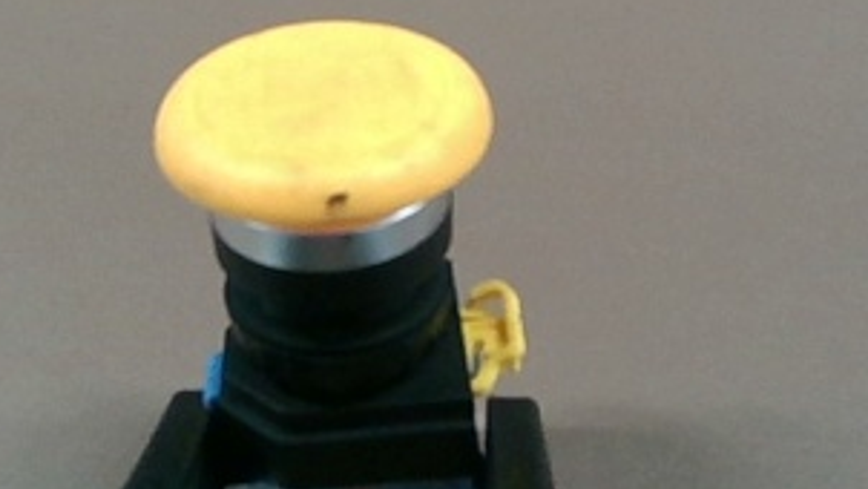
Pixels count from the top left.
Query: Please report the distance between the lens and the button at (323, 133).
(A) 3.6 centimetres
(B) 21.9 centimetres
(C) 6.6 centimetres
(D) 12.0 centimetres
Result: (D)
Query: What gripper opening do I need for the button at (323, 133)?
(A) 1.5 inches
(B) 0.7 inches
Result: (A)
